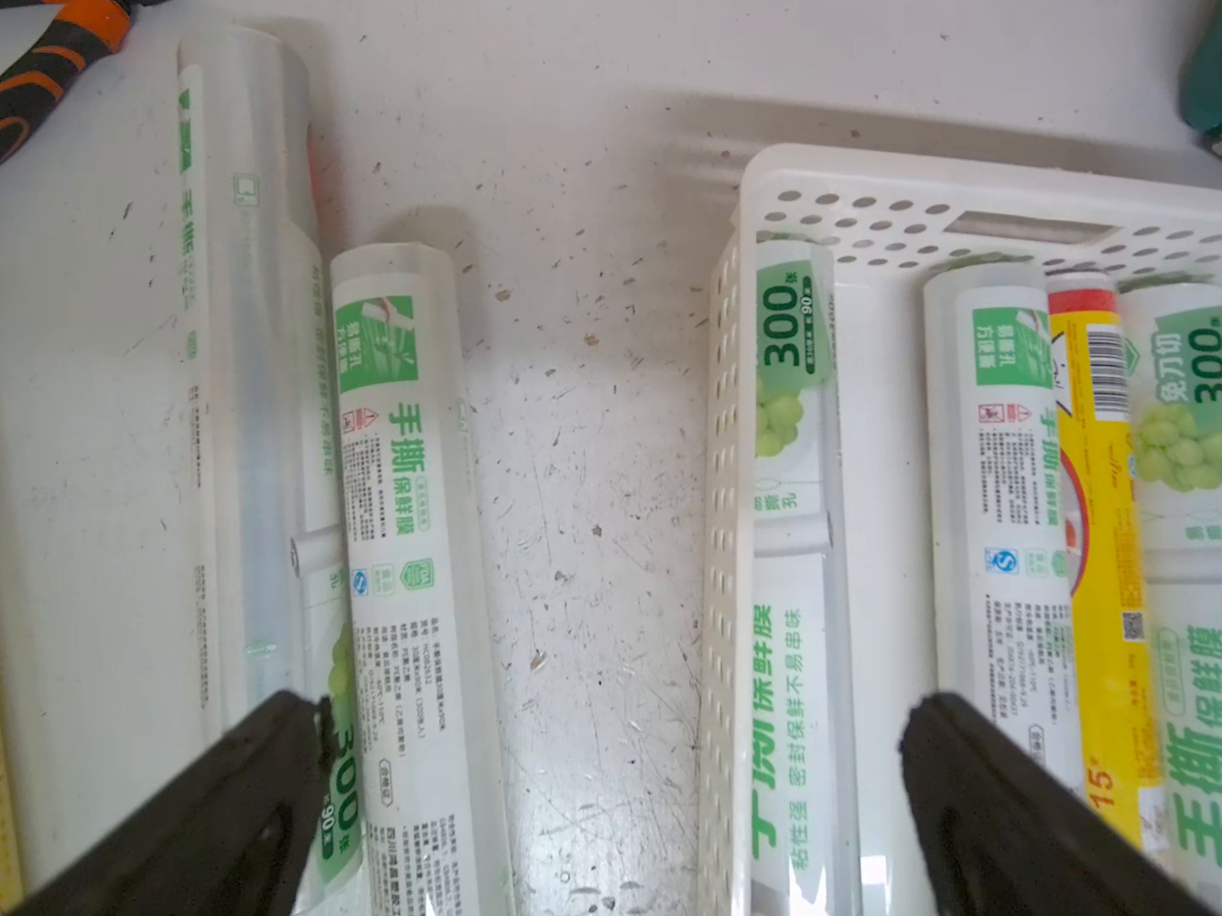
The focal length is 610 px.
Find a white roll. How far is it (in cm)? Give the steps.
Pixel: (427, 693)
Endpoints: (352, 593), (484, 582)
Size in pixels = √((484 - 352)² + (593 - 582)²) = 132 px
True size ≈ 4.6 cm
Distance = focal length × true size / size in pixels = 610 × 4.6 / 132 = 21.3 cm
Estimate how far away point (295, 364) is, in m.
0.230
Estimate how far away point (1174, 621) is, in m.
0.248
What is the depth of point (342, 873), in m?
0.208
